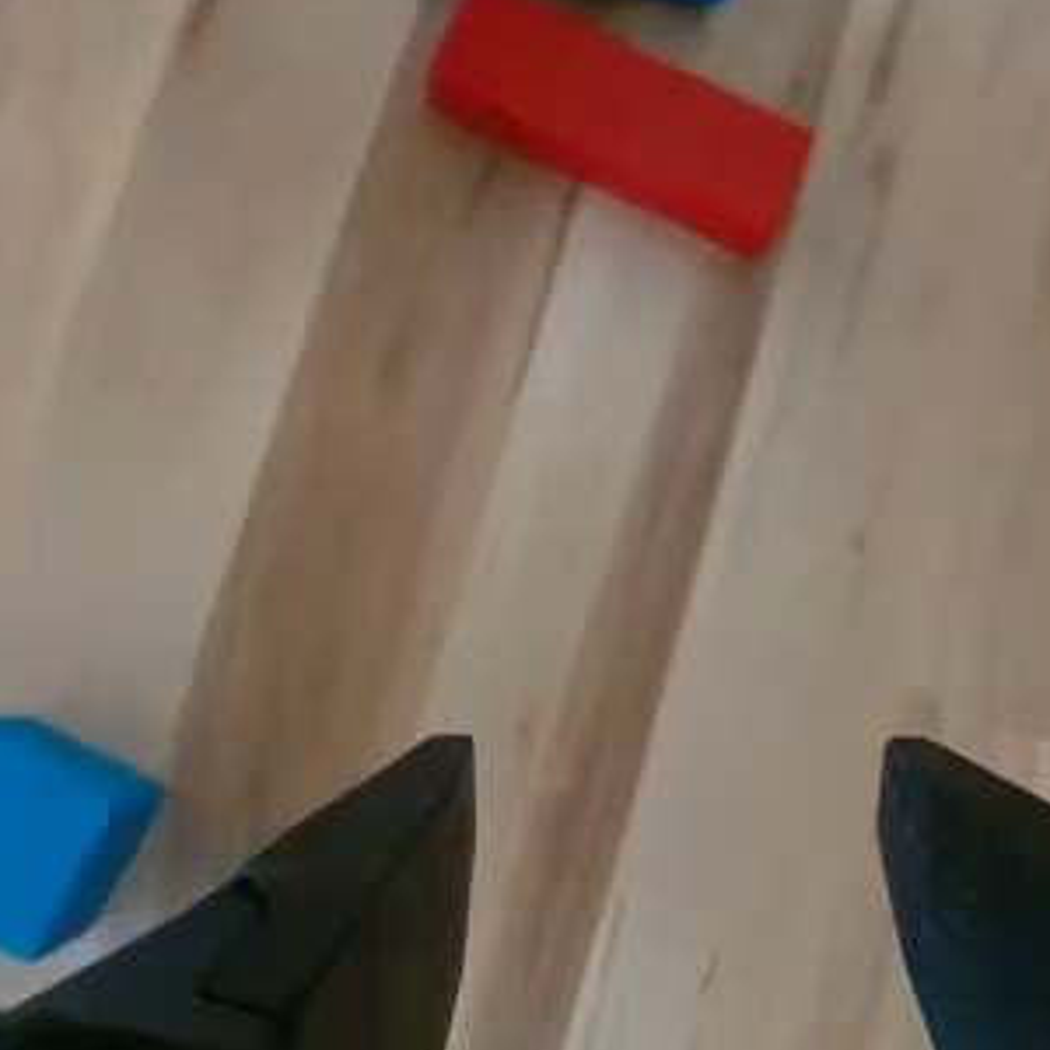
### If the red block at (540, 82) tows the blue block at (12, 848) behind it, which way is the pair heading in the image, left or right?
right

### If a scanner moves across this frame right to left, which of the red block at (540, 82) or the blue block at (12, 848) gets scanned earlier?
the red block

